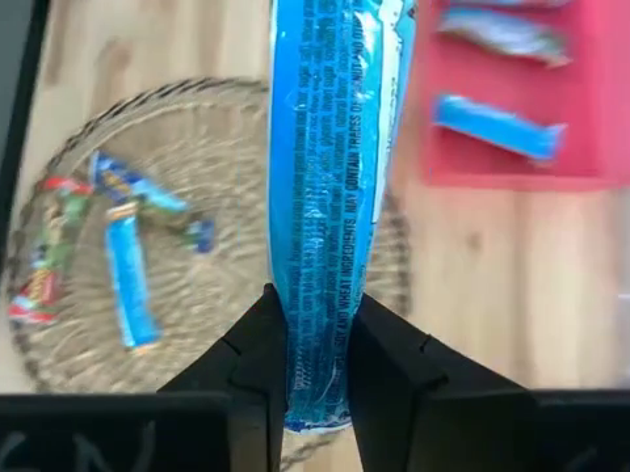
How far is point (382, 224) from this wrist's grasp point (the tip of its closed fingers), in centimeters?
29.5

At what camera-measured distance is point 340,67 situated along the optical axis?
7.9 cm

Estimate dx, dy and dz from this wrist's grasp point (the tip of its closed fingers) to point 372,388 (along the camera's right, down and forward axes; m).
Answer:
(0.009, 0.010, -0.031)

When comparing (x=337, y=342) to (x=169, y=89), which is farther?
(x=169, y=89)

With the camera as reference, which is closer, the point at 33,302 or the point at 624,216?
the point at 33,302

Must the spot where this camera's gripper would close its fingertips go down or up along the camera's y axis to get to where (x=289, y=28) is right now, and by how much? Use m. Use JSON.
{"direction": "up", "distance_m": 0.057}

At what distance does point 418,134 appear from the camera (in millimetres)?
415

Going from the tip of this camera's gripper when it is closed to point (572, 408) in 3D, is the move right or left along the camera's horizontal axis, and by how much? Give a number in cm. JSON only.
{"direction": "right", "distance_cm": 2.0}

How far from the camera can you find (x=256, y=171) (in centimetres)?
40.1

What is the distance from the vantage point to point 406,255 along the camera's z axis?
395 millimetres

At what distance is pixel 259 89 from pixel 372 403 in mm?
382

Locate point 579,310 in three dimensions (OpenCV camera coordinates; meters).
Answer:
(0.233, 0.065, 0.396)

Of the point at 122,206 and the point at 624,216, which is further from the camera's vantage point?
the point at 624,216

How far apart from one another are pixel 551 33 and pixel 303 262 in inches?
16.92

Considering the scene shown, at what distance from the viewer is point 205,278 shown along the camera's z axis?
385 mm

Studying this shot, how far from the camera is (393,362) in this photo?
7.0 centimetres

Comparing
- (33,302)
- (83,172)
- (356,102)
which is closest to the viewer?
(356,102)

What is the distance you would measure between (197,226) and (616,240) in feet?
1.234

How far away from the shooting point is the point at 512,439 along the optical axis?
0.043 metres

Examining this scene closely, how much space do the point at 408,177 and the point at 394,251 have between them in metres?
0.072

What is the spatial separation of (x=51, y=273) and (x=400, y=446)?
15.15 inches

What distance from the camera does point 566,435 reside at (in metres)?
0.037

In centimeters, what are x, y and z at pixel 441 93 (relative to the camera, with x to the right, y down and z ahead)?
(11.7, -13.3, 40.7)

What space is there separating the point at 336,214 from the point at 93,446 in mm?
59

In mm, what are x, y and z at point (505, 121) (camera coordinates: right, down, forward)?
(168, -102, 391)

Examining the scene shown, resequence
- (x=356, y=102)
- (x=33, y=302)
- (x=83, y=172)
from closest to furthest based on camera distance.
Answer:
1. (x=356, y=102)
2. (x=33, y=302)
3. (x=83, y=172)

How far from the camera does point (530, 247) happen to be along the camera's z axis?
40.3 centimetres
